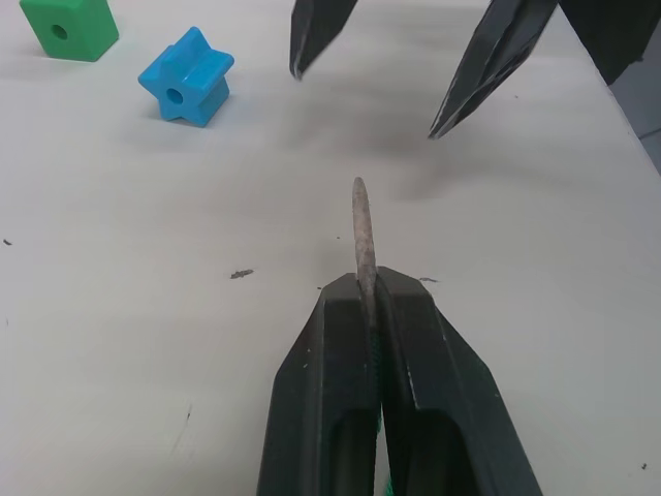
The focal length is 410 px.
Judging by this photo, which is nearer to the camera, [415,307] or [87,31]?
[415,307]

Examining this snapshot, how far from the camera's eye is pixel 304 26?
14.6 centimetres

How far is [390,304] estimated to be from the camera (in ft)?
0.247

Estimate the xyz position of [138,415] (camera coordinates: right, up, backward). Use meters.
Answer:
(-0.050, -0.045, -0.106)

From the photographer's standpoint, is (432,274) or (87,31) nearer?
(432,274)

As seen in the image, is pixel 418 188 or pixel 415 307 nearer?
pixel 415 307

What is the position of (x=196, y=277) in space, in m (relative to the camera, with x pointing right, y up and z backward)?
(-0.044, -0.010, -0.133)

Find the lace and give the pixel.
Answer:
(362, 233)

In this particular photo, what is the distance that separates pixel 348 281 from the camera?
0.285 feet

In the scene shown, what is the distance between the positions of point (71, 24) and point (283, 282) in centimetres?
18.4

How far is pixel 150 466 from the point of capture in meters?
0.098

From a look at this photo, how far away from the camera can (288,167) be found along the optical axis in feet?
0.551

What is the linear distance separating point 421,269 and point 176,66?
0.128 m

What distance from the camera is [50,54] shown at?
223 millimetres

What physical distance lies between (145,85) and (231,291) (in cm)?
10.4

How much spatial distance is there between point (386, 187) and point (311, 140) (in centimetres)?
4.3

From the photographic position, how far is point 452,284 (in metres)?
0.133

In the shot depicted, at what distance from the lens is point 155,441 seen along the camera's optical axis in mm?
102
